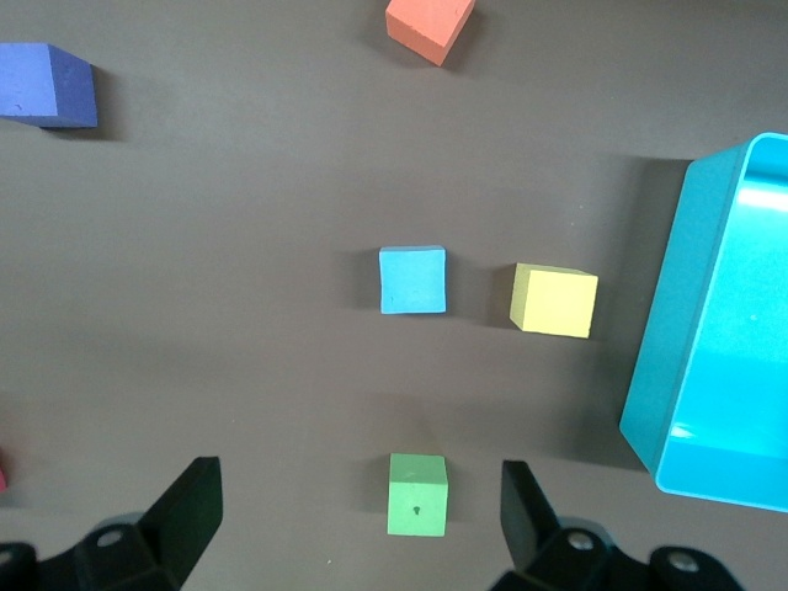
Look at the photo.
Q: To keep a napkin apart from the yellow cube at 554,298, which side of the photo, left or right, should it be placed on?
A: left
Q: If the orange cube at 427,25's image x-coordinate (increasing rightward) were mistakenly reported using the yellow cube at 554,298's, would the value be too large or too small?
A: too large
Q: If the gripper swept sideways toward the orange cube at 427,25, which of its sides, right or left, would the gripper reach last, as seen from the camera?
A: right
